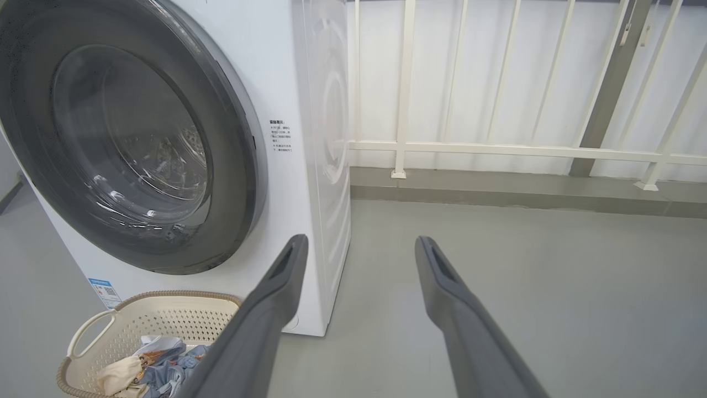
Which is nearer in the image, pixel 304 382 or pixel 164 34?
pixel 164 34

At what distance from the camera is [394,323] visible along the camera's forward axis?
63.4cm

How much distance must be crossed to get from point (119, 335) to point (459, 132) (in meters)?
1.249

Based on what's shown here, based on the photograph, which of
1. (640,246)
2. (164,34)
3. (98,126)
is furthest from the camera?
(640,246)

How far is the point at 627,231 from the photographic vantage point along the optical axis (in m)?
0.926

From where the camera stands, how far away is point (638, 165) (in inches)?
43.03

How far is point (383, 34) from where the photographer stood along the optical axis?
40.66 inches

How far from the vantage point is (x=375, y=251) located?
2.906 feet

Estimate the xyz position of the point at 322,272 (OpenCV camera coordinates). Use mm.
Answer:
(-56, 147, 533)

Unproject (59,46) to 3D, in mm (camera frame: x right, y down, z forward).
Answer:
(-414, -214, 365)

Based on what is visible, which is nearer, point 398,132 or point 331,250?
point 331,250

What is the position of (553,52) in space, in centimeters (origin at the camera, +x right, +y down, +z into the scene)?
(74.1, -52.7, 96.8)

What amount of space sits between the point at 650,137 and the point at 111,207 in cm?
159.8

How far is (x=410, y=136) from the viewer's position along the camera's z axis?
1206 mm

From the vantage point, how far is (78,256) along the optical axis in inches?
23.07

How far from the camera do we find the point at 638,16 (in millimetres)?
825

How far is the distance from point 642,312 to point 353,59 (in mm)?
1165

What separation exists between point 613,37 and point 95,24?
52.82 inches

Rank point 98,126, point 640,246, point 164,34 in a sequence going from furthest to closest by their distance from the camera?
1. point 640,246
2. point 98,126
3. point 164,34

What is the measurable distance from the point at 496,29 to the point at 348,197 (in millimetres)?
842

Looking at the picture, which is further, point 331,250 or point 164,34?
point 331,250

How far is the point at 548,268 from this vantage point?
2.583ft

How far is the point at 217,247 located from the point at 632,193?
4.888 ft
